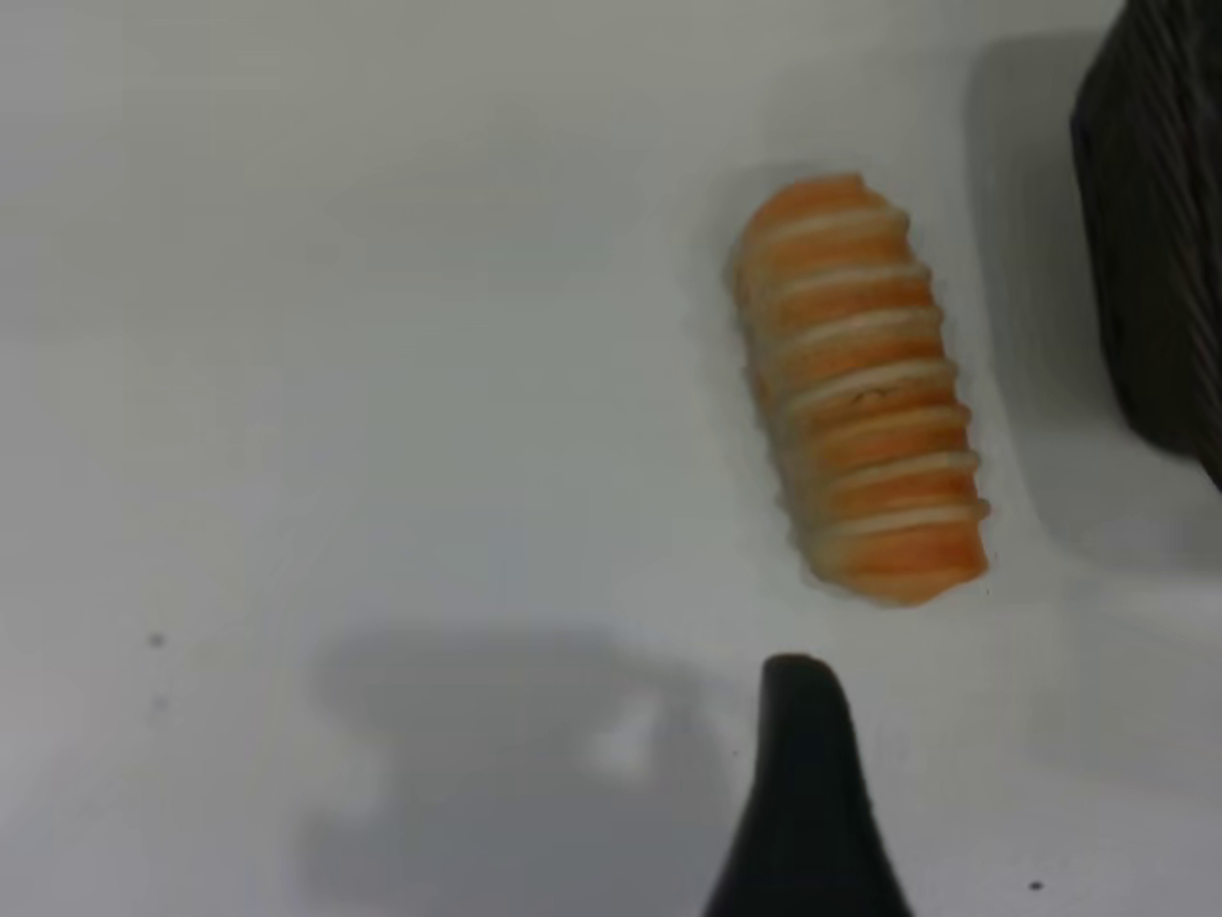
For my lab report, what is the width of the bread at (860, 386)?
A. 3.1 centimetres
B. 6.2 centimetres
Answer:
B
